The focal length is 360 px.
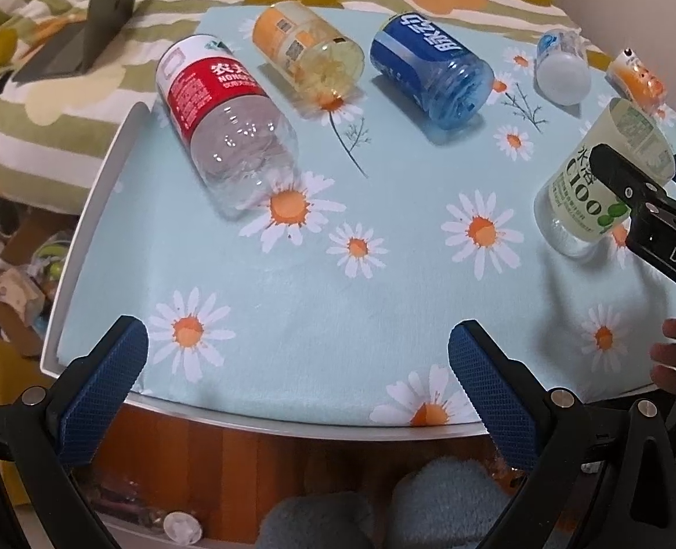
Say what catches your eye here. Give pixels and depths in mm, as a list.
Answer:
- cup (587, 188): 181 mm

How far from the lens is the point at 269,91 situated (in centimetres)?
26.1

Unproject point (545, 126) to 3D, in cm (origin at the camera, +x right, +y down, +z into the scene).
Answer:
(20.2, -12.9, 27.8)

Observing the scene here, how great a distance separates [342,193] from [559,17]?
38.98 inches

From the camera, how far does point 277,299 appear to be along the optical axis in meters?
0.206

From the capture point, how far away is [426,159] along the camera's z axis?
250 millimetres

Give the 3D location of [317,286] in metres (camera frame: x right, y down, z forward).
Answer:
(-0.012, 0.007, 0.211)

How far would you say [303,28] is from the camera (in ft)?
0.696

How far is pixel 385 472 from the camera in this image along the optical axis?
816 mm

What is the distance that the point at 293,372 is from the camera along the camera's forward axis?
7.53 inches

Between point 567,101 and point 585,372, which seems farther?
point 567,101

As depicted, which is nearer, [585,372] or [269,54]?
[585,372]

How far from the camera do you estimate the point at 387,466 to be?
82.2 cm

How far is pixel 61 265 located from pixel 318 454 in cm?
78.7

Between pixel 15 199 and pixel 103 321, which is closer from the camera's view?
pixel 103 321

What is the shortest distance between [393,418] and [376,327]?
0.177 ft

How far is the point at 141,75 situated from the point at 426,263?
0.605m

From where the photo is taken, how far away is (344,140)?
0.249 metres
